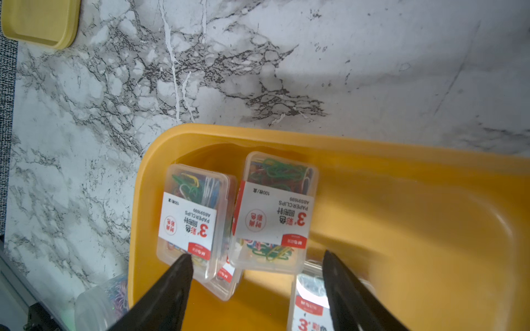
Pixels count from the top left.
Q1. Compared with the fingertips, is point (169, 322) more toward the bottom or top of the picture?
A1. Bottom

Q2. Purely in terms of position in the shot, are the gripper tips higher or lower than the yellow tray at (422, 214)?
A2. Lower

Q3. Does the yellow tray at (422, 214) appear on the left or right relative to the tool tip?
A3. Right

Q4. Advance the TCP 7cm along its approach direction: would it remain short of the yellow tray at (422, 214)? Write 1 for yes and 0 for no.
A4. 0

